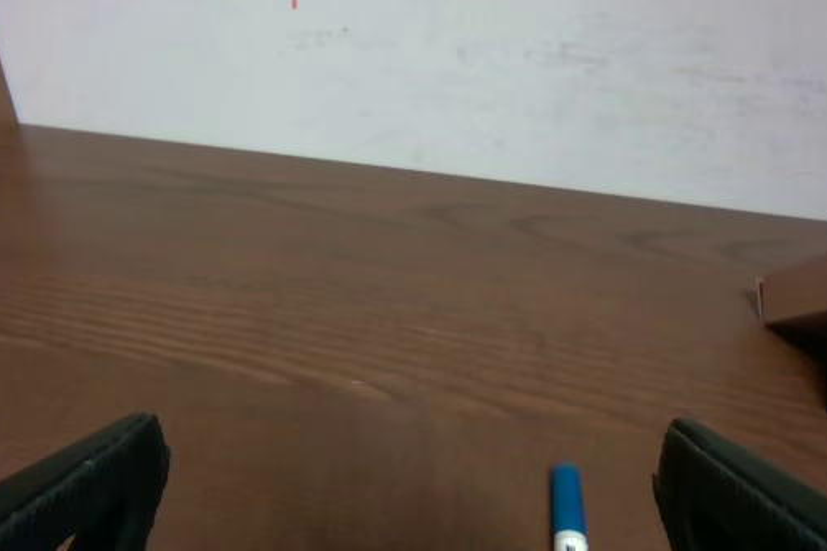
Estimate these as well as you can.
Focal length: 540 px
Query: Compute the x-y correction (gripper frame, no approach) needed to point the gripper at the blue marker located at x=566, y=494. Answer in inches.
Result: It's 3.1 in right and 6.0 in down in the gripper's frame.
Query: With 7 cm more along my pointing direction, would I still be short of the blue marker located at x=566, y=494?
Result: Yes
